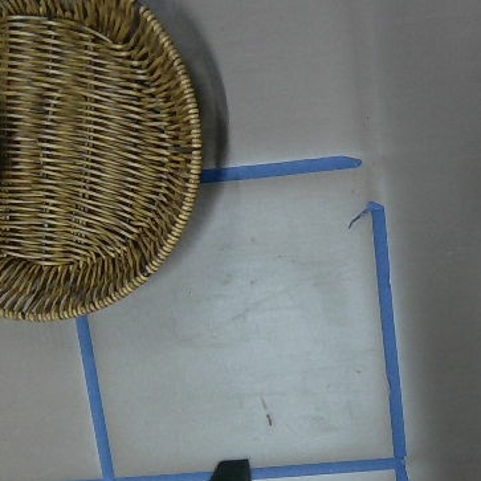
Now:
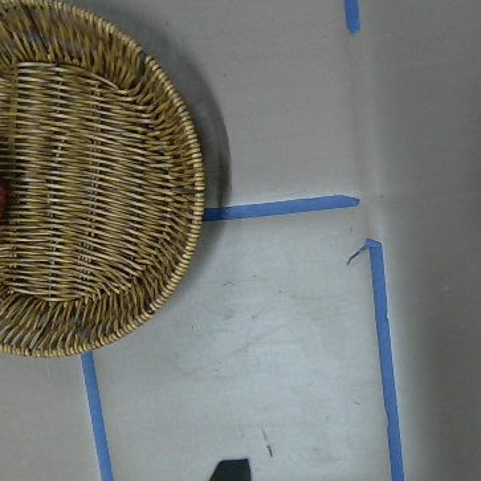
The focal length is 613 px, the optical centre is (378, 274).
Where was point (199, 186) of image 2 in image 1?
[196, 143]
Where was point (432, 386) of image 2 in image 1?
[435, 353]
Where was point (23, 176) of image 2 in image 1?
[15, 135]
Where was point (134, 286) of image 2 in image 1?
[130, 250]
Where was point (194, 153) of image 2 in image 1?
[190, 108]
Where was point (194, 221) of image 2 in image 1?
[190, 180]
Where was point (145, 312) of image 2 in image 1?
[141, 274]
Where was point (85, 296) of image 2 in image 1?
[80, 259]
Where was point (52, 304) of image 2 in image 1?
[46, 267]
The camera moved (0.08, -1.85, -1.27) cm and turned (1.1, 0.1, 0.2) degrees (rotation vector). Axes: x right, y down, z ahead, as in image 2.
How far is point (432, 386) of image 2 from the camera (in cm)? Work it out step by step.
Same point in image 1: (435, 353)
Lens distortion: small
Without the rotation = (435, 353) rotated by (-1.1, -0.1, -0.2) degrees = (434, 365)
Disparity in y = 365 - 386 = -21 px
Pixels from centre = 365 - 274 = 91 px
Depth = (focal length × move down - pixels from centre × move ahead) / disparity = (613 × (-1.85) - 91 × (-1.27)) / (-21) = (-1134.05 - (-115.57)) / (-21) = -1018.48 / (-21) = 48.5 cm
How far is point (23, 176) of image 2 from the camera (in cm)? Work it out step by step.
Same point in image 1: (15, 135)
Lens distortion: small
Without the rotation = (15, 135) rotated by (-1.1, -0.1, -0.2) degrees = (15, 148)
Disparity in y = 148 - 176 = -28 px
Pixels from centre = 148 - 274 = -126 px
Depth = (focal length × move down - pixels from centre × move ahead) / disparity = (613 × (-1.85) - (-126) × (-1.27)) / (-28) = (-1134.05 - 160.02) / (-28) = -1294.07 / (-28) = 46.2 cm
